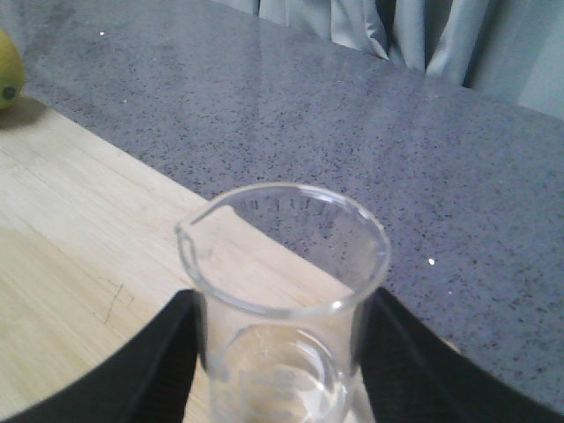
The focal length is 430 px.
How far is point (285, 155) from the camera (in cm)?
31.1
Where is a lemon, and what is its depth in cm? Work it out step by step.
Location: (11, 61)
Endpoints: (11, 40), (11, 103)
Size in pixels = 103 - 40 = 63 px
Real size ≈ 4.1 cm
Distance from the camera = focal length * real size / size in pixels = 430 * 4.1 / 63 = 28.0 cm
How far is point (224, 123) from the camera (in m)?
0.341
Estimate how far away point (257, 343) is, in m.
0.098
